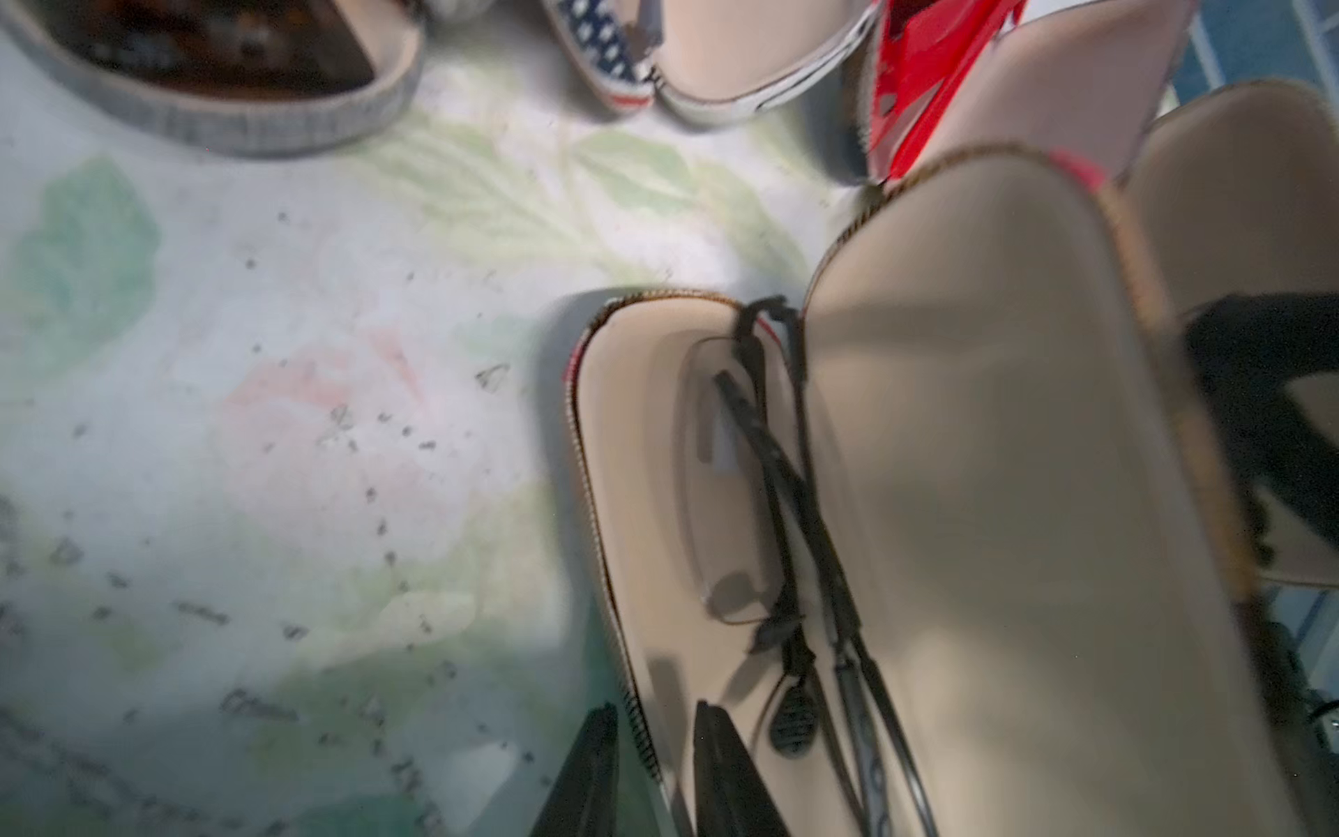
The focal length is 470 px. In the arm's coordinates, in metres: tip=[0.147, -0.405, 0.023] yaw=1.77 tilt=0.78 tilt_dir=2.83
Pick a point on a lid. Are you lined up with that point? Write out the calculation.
Lid: pixel (732, 59)
Spot straight below the gripper: (656, 709)
Gap right in the picture ≈ 0.013 m
Gap up in the picture ≈ 0.137 m
Picture right, in the arm's axes = (cos(yaw), sin(yaw)) = (cos(1.77), sin(1.77)) = (-0.198, 0.980)
Picture up, in the arm's axes = (-sin(yaw), cos(yaw)) = (-0.980, -0.198)
Move = gap right · picture right + gap up · picture up = 0.013 · (-0.198, 0.980) + 0.137 · (-0.980, -0.198) = (-0.137, -0.014) m
New position = tip + move = (0.147, -0.405) + (-0.137, -0.014) = (0.010, -0.419) m
Distance to move = √((-0.137)² + (-0.014)²) = 0.138 m
Lined up (within 0.02 m)? 0.138 ≥ 0.02, so no
